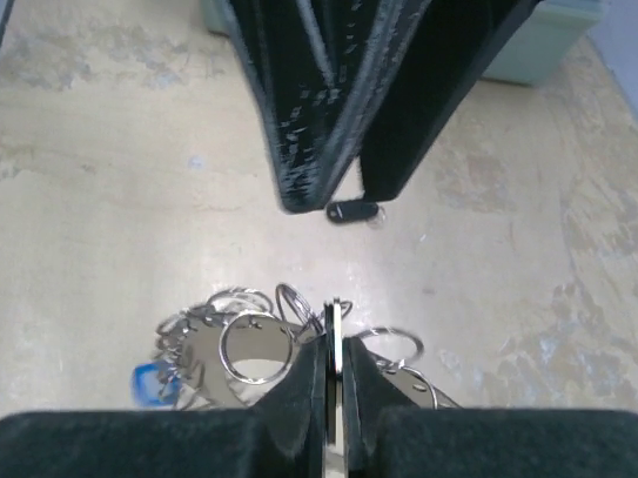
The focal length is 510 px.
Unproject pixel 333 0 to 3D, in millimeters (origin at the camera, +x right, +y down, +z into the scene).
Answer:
(3, -52, 110)

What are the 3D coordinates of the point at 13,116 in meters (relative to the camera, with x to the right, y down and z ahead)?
(-0.267, -0.107, 0.455)

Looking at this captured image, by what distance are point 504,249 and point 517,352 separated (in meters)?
0.10

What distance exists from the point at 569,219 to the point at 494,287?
131mm

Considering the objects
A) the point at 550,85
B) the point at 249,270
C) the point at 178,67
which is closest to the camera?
the point at 249,270

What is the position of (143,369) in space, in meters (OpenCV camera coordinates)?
(-0.121, 0.090, 0.358)

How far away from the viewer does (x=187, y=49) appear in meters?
0.54

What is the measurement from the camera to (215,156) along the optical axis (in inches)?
18.42

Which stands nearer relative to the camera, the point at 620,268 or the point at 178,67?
the point at 620,268

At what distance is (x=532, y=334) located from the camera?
42.1cm

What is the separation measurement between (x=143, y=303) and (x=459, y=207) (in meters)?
0.29

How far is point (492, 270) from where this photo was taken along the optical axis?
1.473 feet

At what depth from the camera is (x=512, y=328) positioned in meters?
0.42

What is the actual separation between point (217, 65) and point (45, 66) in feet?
0.53

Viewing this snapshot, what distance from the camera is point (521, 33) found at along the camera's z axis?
523 millimetres

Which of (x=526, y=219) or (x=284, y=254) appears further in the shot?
(x=526, y=219)

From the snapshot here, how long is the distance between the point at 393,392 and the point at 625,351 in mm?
422

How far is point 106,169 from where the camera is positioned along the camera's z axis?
17.38 inches

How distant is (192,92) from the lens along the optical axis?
0.51 m

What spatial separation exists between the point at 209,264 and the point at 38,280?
122 millimetres

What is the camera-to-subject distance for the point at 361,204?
0.46 meters

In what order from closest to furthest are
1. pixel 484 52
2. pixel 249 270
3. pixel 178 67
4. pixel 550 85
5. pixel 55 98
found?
1. pixel 484 52
2. pixel 249 270
3. pixel 55 98
4. pixel 178 67
5. pixel 550 85

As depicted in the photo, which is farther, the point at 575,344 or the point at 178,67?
the point at 178,67
